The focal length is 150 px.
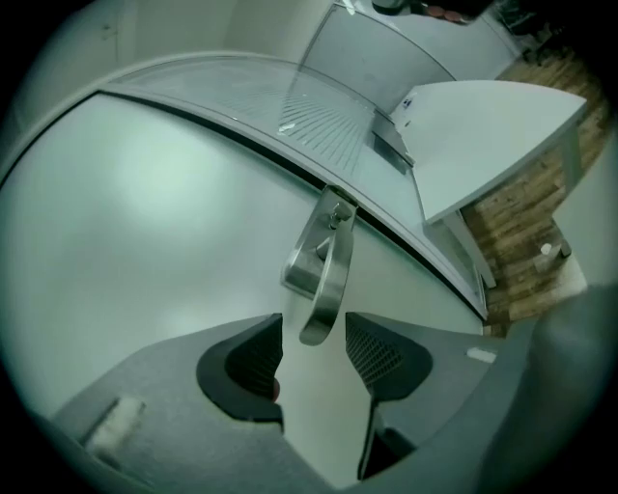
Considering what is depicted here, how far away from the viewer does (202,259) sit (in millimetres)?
133

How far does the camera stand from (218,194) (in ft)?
0.556

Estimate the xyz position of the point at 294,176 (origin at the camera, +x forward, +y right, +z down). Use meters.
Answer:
(0.247, -0.028, -0.124)

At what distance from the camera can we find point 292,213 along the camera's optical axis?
0.684 ft

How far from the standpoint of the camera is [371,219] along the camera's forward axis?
276 millimetres

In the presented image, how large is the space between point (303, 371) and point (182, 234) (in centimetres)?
20.0

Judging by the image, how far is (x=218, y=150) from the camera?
0.651 ft

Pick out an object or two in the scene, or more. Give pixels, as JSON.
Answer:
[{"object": "lever", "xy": [328, 260]}]

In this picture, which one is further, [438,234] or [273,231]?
[438,234]

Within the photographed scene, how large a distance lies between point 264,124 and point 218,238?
254 mm

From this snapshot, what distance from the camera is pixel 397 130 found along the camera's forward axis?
0.739 metres

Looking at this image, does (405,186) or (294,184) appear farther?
(405,186)

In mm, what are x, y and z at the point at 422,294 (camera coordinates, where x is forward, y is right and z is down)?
(272, 253, 114)

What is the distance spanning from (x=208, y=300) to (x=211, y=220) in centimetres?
9.2

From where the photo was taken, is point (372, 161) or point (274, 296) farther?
point (372, 161)

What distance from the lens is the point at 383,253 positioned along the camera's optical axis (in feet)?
0.871

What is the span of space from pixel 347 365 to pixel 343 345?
0.026m

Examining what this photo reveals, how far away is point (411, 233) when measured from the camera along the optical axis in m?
0.298
